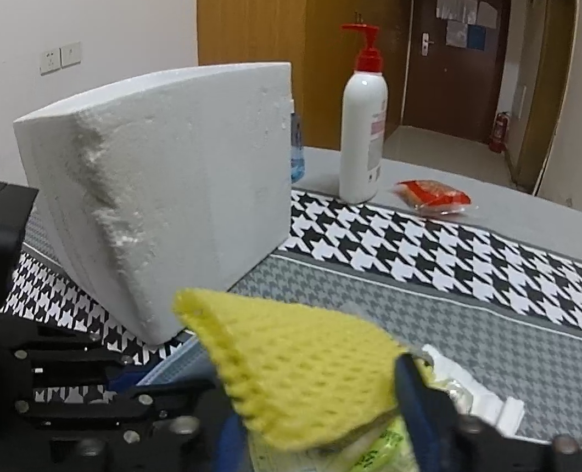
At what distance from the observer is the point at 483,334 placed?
205 millimetres

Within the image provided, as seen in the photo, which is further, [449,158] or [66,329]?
[449,158]

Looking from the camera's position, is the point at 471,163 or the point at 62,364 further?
the point at 471,163

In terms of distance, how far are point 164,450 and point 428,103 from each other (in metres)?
3.920

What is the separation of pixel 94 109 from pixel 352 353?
0.500 ft

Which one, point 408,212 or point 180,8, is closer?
point 408,212

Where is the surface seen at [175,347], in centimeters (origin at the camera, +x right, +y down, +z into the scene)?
(-8.1, 7.5, 21.3)

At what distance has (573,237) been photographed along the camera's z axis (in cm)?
31.2

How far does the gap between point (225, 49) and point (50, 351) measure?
160.7cm

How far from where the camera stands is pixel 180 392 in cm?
14.8

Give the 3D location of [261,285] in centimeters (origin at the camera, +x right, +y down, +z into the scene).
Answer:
(-2.4, 3.9, 26.4)

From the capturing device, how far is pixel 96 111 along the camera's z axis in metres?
0.128

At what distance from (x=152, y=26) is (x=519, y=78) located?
3.273m

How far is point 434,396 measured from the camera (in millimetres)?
86

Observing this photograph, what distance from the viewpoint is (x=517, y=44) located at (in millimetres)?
2481

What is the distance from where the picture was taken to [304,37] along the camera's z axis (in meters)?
1.236

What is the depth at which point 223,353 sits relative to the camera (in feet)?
0.332
